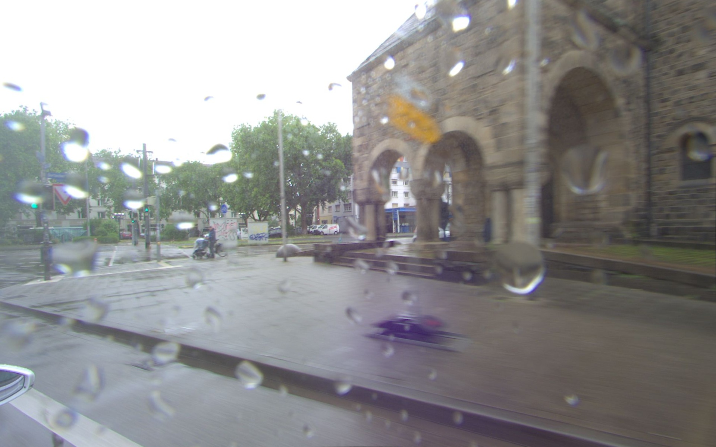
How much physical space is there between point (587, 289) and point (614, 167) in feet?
22.3

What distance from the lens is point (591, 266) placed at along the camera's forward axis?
23.3ft

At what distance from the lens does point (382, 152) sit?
490 inches

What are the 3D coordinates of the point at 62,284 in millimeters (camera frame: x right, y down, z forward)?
(-8482, 1480, 10479)

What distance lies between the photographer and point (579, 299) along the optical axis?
5918mm

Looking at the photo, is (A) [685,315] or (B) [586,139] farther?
(B) [586,139]

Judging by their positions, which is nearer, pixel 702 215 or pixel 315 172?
pixel 702 215

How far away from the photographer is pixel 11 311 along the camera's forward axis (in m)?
7.34

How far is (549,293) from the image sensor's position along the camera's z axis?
6517 millimetres

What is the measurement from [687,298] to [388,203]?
30.1 ft

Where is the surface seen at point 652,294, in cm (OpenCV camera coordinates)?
(489, 103, 609)

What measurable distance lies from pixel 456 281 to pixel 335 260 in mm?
5378

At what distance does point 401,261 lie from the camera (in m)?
10.0

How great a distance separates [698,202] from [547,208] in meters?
4.29

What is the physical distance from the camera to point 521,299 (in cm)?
612

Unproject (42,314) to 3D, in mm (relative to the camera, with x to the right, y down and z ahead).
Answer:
(-5945, 1522, 6896)

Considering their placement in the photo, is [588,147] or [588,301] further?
[588,147]

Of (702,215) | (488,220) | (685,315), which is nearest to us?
(685,315)

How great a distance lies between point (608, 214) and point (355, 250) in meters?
8.16

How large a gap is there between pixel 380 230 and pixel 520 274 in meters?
6.33

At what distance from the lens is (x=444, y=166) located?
11.3 m

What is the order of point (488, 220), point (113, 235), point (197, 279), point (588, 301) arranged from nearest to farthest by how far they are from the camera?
point (588, 301)
point (197, 279)
point (488, 220)
point (113, 235)

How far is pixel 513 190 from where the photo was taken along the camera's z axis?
8515 mm
